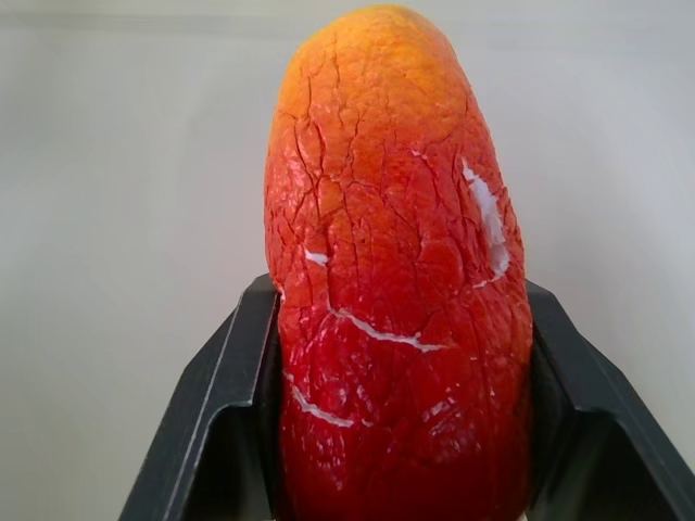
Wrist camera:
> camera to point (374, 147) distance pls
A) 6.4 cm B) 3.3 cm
A
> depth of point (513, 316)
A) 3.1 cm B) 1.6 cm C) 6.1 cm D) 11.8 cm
C
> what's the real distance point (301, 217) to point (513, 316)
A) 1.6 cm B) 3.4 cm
B
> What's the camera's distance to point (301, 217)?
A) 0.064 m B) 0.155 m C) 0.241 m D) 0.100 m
A
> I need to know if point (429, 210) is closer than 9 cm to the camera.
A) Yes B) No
A
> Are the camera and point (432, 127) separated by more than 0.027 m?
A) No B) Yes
B
